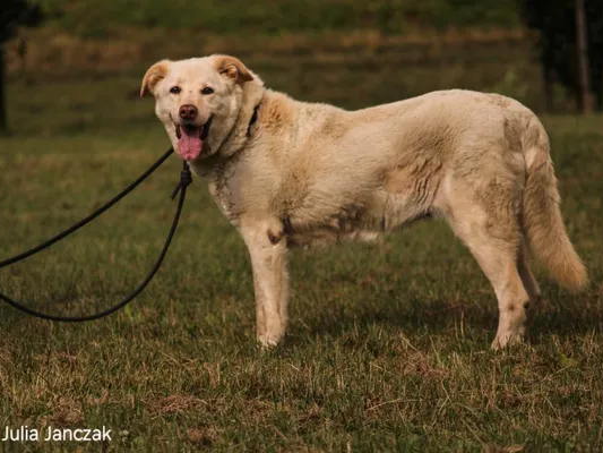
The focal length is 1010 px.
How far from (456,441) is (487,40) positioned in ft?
170

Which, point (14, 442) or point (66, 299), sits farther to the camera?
point (66, 299)

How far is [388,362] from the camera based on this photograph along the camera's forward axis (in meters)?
6.21

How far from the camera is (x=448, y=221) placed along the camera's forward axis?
6.84 metres

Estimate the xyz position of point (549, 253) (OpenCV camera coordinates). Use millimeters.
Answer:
(1701, 183, 6938)

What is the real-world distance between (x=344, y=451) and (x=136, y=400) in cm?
137

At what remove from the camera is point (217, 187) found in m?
7.17

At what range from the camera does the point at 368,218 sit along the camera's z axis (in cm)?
696

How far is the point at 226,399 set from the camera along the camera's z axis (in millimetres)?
5497

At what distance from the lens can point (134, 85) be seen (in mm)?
45072

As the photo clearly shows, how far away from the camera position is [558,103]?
1637 inches

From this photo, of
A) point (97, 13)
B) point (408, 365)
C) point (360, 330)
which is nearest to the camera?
point (408, 365)

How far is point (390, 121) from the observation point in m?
6.85

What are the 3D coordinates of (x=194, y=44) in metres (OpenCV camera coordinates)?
(-5.87, -9.92, 55.08)

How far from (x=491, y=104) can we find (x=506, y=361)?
1.74m

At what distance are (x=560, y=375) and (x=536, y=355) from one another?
1.58ft

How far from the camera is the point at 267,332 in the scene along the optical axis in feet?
23.0

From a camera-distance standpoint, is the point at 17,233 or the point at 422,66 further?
the point at 422,66

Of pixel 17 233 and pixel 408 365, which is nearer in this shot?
pixel 408 365

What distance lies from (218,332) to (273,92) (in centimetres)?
182

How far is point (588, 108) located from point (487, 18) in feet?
82.8

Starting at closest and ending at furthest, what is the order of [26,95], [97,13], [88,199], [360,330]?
[360,330], [88,199], [26,95], [97,13]

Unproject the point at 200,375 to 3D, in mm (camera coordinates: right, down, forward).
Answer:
(-595, 879, 5953)
